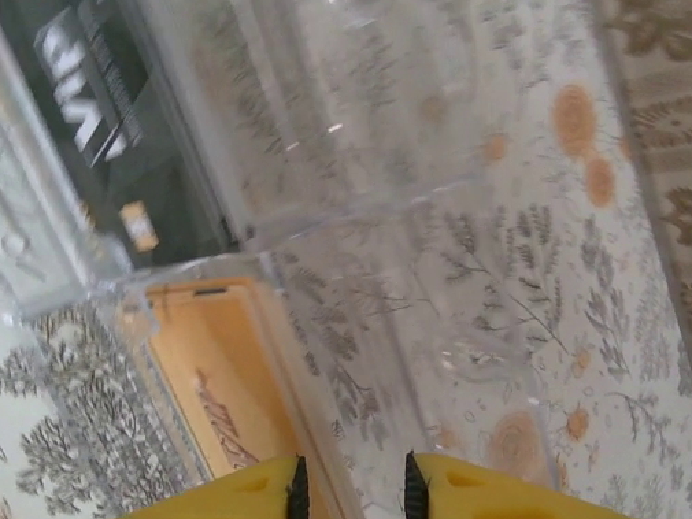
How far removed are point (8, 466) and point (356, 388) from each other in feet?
0.37

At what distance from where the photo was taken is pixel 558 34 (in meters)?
0.29

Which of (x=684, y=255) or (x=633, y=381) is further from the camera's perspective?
(x=684, y=255)

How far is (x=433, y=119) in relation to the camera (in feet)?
0.80

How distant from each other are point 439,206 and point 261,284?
0.14 meters

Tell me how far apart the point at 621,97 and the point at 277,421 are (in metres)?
0.31

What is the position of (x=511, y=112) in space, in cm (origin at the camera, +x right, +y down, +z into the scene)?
(8.3, -7.4, 27.0)

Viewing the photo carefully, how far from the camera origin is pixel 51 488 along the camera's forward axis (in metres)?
0.17

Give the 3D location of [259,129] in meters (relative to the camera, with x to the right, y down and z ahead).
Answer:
(-0.019, -0.028, 0.116)

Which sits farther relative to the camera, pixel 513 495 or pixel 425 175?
pixel 425 175

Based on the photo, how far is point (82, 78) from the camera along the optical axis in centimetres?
11.9

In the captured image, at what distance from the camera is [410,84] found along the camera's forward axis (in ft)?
0.77

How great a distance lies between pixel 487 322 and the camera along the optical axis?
0.27 meters

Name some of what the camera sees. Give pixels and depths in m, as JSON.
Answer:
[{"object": "tan card", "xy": [218, 386], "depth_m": 0.136}]

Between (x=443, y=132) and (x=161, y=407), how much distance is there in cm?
16.6

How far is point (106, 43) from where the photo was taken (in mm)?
111

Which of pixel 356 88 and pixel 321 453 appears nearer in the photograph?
pixel 321 453

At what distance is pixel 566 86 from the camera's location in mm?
292
